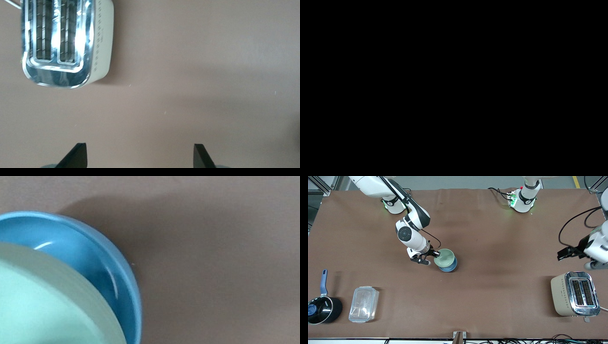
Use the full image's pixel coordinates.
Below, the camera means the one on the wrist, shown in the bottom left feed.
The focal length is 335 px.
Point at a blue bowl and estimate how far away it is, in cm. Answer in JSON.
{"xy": [99, 271], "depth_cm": 23.1}
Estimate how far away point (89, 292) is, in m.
0.141
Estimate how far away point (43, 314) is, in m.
0.184
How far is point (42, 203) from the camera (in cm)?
24.7
